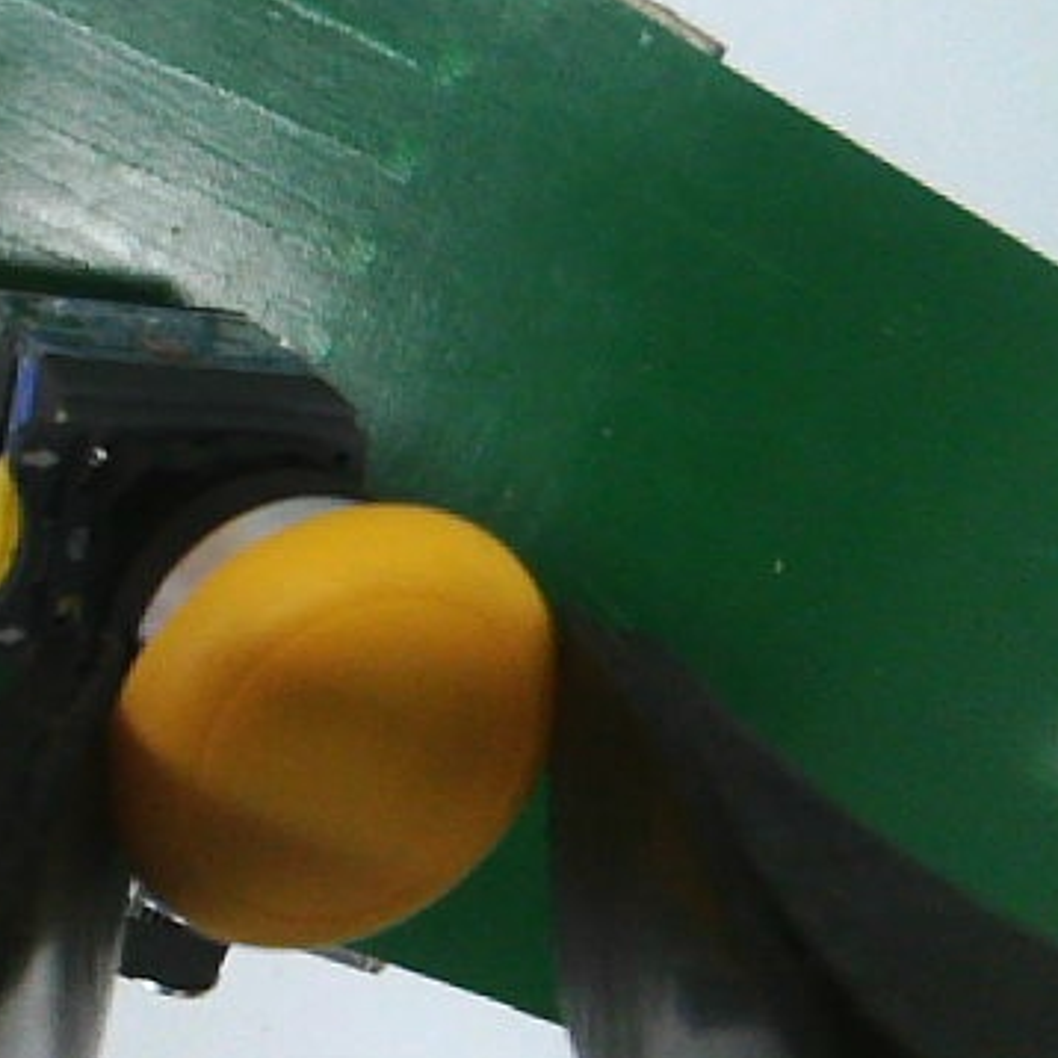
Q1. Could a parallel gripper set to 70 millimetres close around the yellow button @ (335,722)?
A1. Yes.

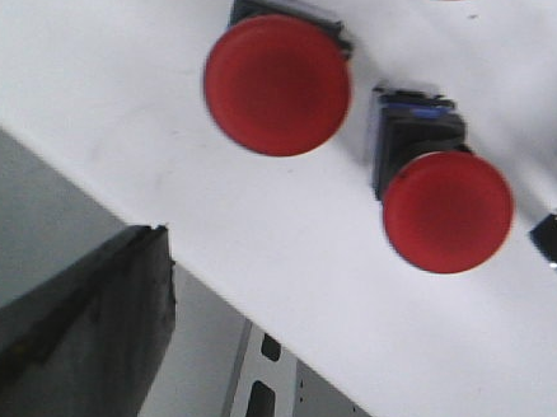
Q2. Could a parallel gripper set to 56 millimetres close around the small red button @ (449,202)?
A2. Yes.

